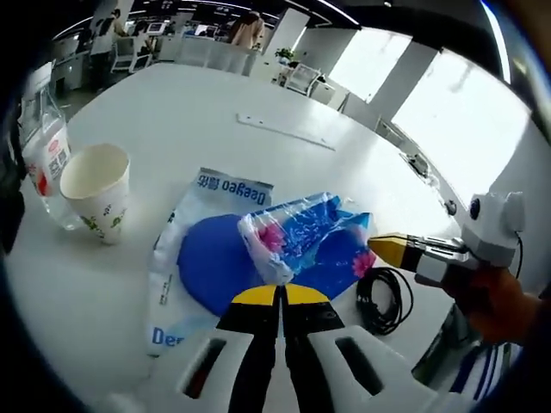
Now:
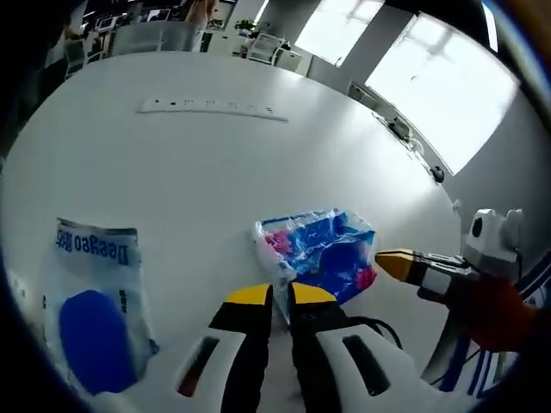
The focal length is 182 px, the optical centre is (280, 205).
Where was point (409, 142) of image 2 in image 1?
[427, 177]
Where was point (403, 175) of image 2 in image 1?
[416, 201]
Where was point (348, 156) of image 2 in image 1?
[374, 180]
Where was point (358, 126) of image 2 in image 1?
[383, 159]
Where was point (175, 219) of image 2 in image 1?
[284, 191]
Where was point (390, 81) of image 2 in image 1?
[414, 118]
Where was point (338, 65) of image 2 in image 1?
[368, 101]
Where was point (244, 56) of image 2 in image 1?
[283, 84]
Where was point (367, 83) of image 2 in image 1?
[393, 120]
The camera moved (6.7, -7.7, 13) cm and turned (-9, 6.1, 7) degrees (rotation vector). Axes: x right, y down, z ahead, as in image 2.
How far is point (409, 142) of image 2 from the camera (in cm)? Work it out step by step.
Same point in image 1: (427, 177)
Lens distortion: too large to triangulate
Depth by eye ≈ 120.8 cm
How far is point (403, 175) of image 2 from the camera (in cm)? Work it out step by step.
Same point in image 1: (416, 201)
Lens distortion: too large to triangulate
Depth by eye ≈ 52.7 cm
